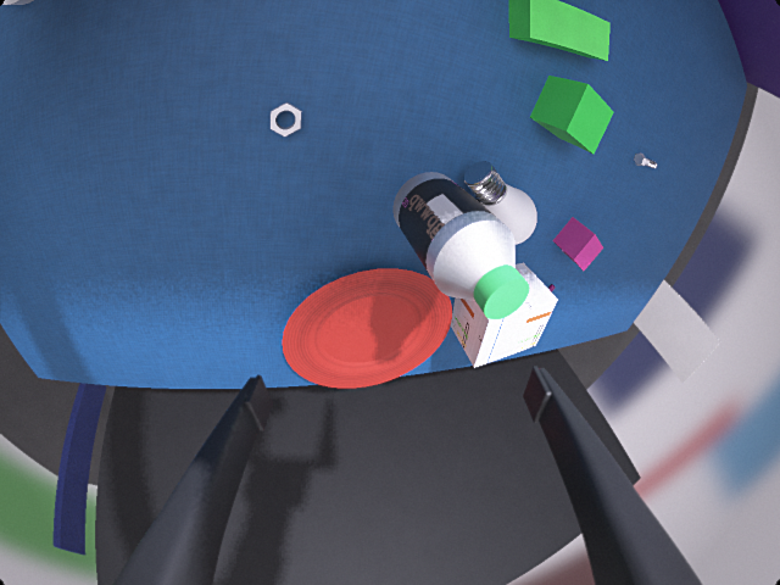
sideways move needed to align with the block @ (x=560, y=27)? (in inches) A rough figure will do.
5 in right
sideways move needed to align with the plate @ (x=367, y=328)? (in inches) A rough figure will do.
1 in left
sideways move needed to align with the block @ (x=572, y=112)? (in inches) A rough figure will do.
5 in right
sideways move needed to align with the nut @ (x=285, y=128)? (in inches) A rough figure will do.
3 in left
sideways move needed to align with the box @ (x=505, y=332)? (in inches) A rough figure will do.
4 in right
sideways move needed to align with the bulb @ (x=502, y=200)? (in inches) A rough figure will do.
3 in right
